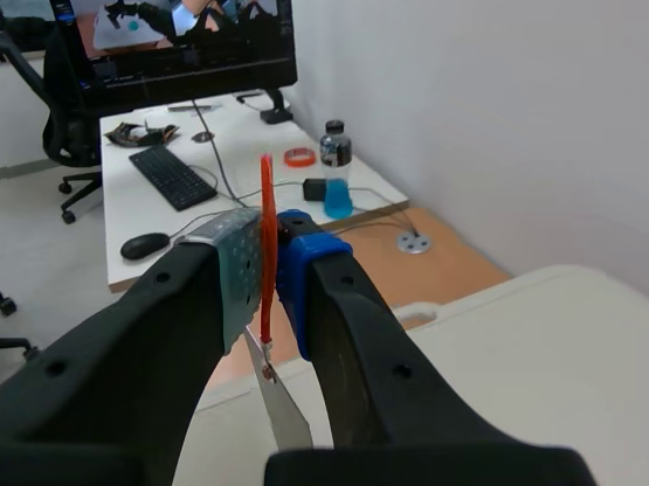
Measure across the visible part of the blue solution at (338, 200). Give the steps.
Real size ~ 9.2 cm
Endpoints: (338, 179), (338, 219)
Size in the image = 219 - 179 = 40 px
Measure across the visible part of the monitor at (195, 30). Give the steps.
Real size ~ 59.9 cm
Endpoints: (64, 42), (292, 22)
Size in the image = sqrt((292 - 64)**2 + (42 - 22)**2) = 229 px
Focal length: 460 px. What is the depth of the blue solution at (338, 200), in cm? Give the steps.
Distance = focal length * real size / size in the image = 460 * 9.2 / 40 = 105.8 cm
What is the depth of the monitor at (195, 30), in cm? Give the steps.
Distance = focal length * real size / size in the image = 460 * 59.9 / 229 = 120.3 cm
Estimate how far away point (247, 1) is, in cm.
123.6
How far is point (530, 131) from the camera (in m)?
0.735
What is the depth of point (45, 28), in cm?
271.2
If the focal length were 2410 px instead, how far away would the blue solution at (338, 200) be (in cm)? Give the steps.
Distance = focal length * real size / size in the image = 2410 * 9.2 / 40 = 554.3 cm
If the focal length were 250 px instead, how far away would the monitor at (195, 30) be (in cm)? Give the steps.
Distance = focal length * real size / size in the image = 250 * 59.9 / 229 = 65.4 cm
